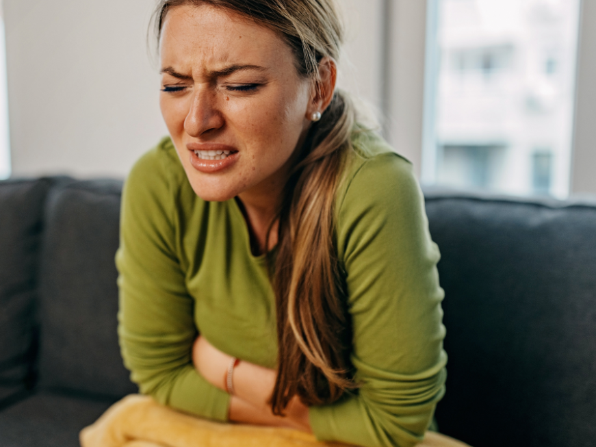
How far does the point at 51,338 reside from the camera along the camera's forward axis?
4.09 feet

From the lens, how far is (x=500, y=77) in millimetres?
1568

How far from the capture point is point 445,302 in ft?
3.31

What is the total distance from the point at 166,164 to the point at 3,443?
0.59 meters

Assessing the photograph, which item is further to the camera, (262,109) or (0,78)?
(0,78)

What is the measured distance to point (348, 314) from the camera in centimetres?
86

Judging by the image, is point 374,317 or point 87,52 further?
point 87,52

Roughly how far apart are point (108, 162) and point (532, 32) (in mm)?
1240

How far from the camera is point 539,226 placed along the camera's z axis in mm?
990

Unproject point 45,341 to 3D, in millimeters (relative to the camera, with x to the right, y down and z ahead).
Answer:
(-552, 257, 1257)

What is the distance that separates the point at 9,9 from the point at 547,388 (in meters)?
1.89

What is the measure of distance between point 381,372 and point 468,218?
353mm

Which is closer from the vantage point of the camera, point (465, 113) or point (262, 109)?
point (262, 109)

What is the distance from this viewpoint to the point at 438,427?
105 cm

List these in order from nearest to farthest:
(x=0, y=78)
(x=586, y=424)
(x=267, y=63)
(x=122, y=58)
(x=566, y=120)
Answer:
(x=267, y=63)
(x=586, y=424)
(x=566, y=120)
(x=122, y=58)
(x=0, y=78)

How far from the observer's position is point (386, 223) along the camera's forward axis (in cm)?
79

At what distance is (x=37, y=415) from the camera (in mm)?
1141

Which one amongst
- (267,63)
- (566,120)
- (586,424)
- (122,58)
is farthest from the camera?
(122,58)

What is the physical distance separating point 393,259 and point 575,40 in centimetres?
95

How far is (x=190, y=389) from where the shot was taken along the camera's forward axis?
0.91 metres

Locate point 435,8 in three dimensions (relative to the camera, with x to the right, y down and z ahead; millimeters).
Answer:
(347, -544, 1539)

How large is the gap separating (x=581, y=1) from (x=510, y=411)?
933 millimetres

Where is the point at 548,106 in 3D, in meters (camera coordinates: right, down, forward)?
(0.62, -0.29, 1.51)
